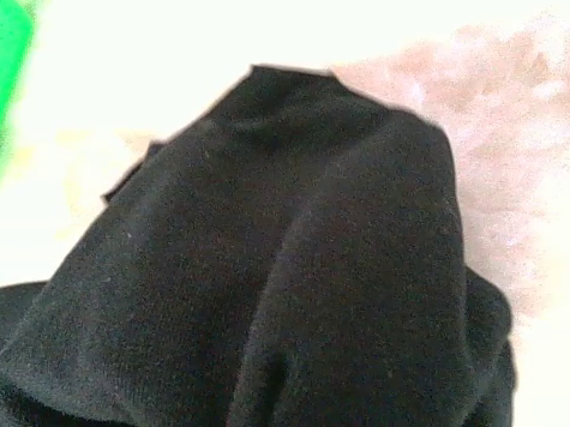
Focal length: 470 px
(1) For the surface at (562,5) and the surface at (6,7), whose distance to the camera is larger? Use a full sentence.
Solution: Of the two, the surface at (562,5) and the surface at (6,7), the farther is the surface at (6,7).
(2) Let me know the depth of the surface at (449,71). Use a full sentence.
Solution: The surface at (449,71) has a depth from the camera of 33.1 centimeters.
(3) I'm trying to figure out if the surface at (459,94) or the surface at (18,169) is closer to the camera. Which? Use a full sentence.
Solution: Of the surface at (459,94) and the surface at (18,169), the one in front from the camera's view is the surface at (459,94).
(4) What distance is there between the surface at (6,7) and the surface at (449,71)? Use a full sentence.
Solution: The segment joining the surface at (6,7) and the surface at (449,71) has a length of 51.4 centimeters.
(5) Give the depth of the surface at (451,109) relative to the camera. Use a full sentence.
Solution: From the viewpoint of this photo, the surface at (451,109) is 32.2 centimeters away.
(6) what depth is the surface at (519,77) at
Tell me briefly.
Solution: The scene depth at the surface at (519,77) is 30.9 centimeters.
